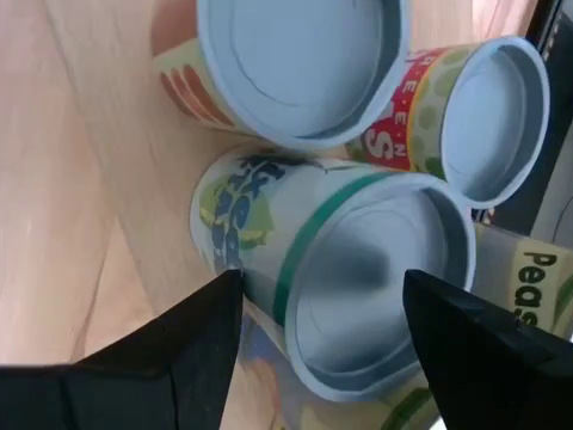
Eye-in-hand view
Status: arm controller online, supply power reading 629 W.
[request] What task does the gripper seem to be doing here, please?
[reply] The gripper seems to be picking up or placing one of the toy cans.
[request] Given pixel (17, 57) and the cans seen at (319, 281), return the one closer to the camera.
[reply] the cans seen at (319, 281)
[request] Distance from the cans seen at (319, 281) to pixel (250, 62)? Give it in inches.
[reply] approximately 2.3 inches
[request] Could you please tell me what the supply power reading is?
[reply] The supply power reading is 629 W.
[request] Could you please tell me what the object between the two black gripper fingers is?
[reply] A toy can with a green band
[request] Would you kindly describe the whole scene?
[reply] Several toy food cans with pale blue-grey ends are grouped together on a light wooden surface. Their labels are colourful, and one reads "peas". Two black gripper fingers reach in from the bottom of the picture, on either side of one can.
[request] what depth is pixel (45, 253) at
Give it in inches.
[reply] approximately 10.6 inches
